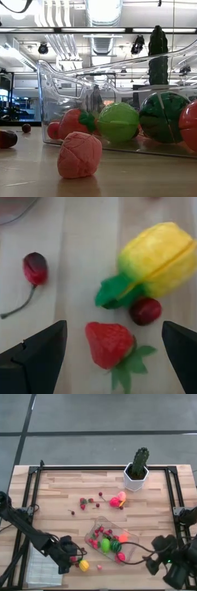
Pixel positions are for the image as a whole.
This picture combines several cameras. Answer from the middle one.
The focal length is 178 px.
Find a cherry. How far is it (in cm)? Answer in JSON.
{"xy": [145, 310], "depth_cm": 13.0}
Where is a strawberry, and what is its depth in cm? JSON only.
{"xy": [107, 344], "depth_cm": 11.3}
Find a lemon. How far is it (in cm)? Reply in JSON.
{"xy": [160, 254], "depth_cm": 11.0}
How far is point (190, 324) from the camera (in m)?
0.156
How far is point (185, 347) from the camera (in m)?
0.082
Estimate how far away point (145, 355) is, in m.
0.141
